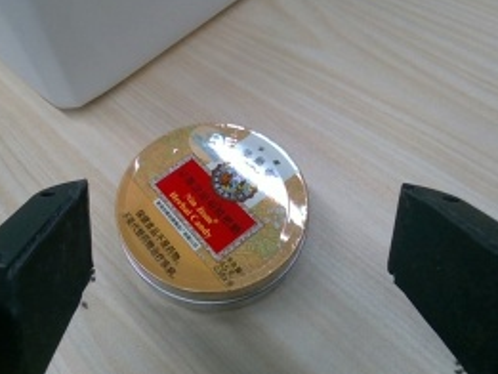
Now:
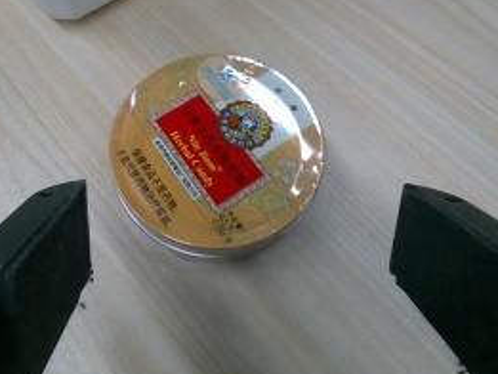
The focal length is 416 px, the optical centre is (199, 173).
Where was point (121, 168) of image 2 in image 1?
[127, 229]
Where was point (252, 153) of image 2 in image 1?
[244, 205]
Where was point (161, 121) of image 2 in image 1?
[160, 184]
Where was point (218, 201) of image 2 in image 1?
[217, 249]
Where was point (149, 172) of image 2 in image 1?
[153, 230]
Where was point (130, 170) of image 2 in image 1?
[136, 229]
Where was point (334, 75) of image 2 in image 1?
[311, 133]
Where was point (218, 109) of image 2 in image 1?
[210, 170]
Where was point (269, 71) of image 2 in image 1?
[251, 133]
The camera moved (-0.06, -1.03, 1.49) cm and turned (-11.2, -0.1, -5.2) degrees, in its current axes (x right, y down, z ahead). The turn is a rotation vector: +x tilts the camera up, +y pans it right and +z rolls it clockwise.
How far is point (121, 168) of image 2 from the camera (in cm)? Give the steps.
Match in image 1: (127, 229)
Lens distortion: small
With the camera's turn undone = (127, 229) rotated by (11.2, 0.1, 5.2) degrees = (127, 141)
Disparity in y = 141 - 168 = -27 px
Pixels from centre = 141 - 173 = -32 px
Depth = (focal length * move down - pixels from centre * move ahead) / disparity = (416 * (-1.03) - (-32) * 1.49) / (-27) = (-428.48 - (-47.68)) / (-27) = -380.8 / (-27) = 14.1 cm
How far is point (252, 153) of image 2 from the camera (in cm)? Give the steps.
Match in image 1: (244, 205)
Lens distortion: small
With the camera's turn undone = (244, 205) rotated by (11.2, 0.1, 5.2) degrees = (245, 128)
Disparity in y = 128 - 153 = -25 px
Pixels from centre = 128 - 173 = -45 px
Depth = (focal length * move down - pixels from centre * move ahead) / disparity = (416 * (-1.03) - (-45) * 1.49) / (-25) = (-428.48 - (-67.05)) / (-25) = -361.43 / (-25) = 14.5 cm
